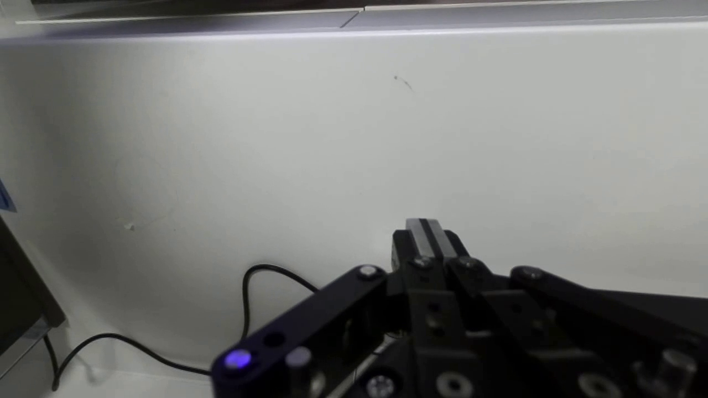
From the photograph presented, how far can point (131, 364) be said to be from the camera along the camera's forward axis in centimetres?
69.0

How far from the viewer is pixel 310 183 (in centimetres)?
42.7

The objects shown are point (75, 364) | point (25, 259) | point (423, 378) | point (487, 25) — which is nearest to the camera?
point (423, 378)

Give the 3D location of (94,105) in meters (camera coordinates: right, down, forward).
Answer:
(-0.278, -0.102, 0.415)

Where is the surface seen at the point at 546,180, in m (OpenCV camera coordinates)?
(0.200, -0.018, 0.382)

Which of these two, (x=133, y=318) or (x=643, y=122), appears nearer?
(x=643, y=122)

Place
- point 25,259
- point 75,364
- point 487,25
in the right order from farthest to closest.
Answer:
point 75,364 > point 25,259 > point 487,25

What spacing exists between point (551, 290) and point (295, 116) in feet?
1.042

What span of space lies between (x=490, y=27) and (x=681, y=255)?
1.059ft

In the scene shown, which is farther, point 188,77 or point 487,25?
point 188,77

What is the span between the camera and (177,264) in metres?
0.531

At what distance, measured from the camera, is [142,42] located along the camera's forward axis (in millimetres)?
370

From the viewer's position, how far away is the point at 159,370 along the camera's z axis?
684 mm

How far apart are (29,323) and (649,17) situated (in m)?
0.863

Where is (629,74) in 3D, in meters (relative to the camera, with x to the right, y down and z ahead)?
(0.239, -0.105, 0.322)

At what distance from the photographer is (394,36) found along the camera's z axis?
334mm

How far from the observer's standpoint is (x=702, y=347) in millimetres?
86

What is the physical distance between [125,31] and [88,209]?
0.802 ft

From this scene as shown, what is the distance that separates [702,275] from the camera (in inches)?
16.26

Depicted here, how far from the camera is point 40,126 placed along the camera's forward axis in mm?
441

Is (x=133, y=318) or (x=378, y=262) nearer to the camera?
(x=378, y=262)

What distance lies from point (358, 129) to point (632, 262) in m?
0.335

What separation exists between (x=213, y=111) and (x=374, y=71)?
174 mm
